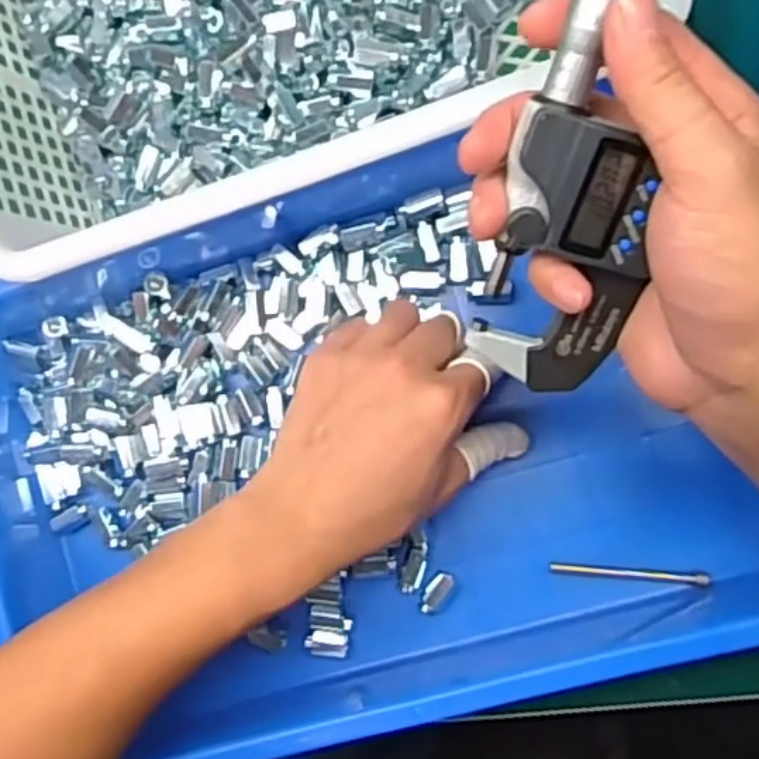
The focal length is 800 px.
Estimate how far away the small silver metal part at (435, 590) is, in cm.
39.2
